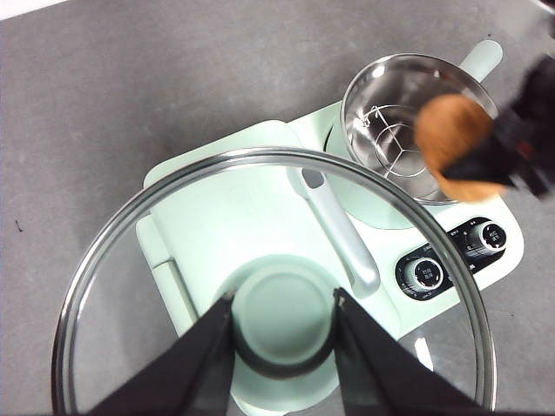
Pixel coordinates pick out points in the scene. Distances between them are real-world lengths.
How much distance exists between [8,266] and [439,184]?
443mm

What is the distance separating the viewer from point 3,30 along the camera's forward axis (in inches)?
20.55

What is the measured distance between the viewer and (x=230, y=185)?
0.388 metres

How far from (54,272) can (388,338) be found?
0.437 meters

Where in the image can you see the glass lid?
(130,259)

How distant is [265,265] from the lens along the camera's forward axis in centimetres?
11.0

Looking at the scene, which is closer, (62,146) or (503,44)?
(62,146)

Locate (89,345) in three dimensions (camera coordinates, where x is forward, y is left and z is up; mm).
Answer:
(414, 194, -143)

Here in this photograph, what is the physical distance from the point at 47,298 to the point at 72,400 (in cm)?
33.5

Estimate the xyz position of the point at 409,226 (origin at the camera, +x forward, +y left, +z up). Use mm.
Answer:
(416, -140, -20)

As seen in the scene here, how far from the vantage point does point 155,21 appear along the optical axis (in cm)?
54.8

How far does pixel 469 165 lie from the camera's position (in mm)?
294

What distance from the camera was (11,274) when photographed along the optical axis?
429mm

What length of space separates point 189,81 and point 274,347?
483 mm

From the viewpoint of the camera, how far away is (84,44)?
1.724 feet

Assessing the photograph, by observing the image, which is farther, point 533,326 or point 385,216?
point 533,326

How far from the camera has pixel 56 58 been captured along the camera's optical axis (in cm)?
51.5

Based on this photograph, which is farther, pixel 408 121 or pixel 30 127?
pixel 30 127
